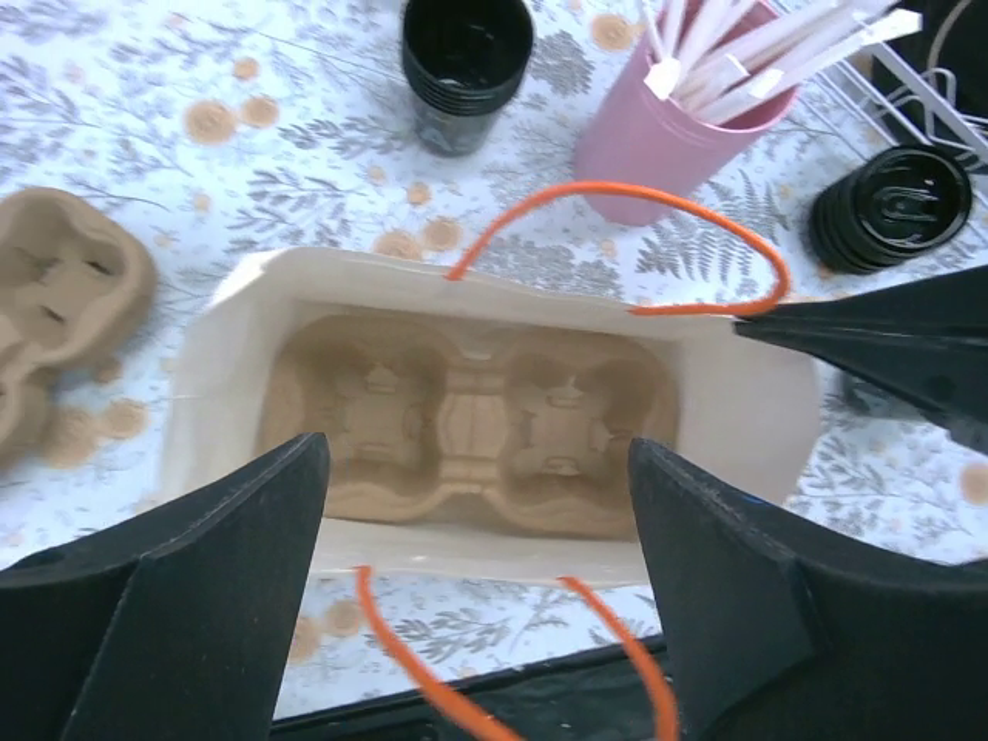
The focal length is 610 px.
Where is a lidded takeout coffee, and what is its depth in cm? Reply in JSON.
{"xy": [893, 206], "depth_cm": 48.9}
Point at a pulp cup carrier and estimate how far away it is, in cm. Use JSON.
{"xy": [473, 417], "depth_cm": 32.4}
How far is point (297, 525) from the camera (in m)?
0.126
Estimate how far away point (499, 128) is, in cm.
51.7
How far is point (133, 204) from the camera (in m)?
0.464
